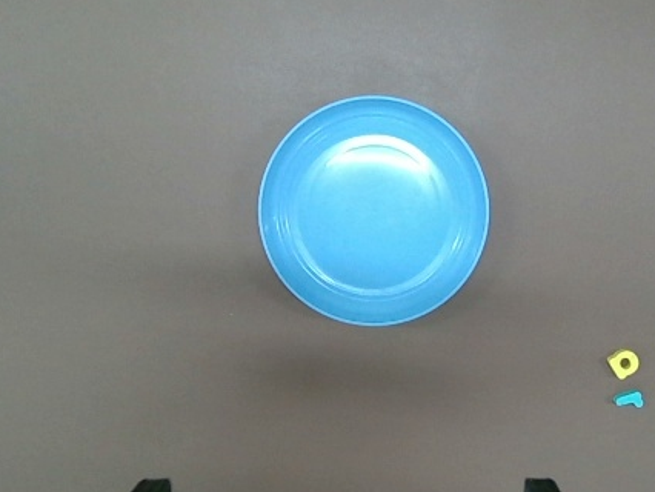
the blue plate at column 374, row 194 width, estimated ... 19.7 cm
